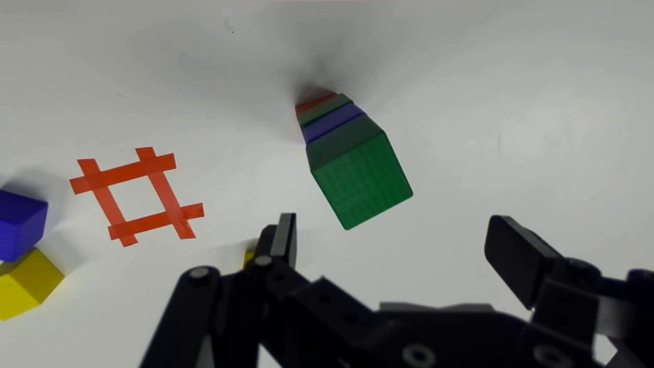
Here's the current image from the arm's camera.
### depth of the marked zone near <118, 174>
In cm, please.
Approximately 39.5 cm.

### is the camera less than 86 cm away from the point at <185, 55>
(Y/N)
Y.

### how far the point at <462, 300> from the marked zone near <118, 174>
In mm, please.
It's about 503 mm.

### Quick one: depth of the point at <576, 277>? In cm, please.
About 11.0 cm.

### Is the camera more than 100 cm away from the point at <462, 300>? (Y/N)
N.

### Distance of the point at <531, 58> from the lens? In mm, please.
Its depth is about 403 mm.

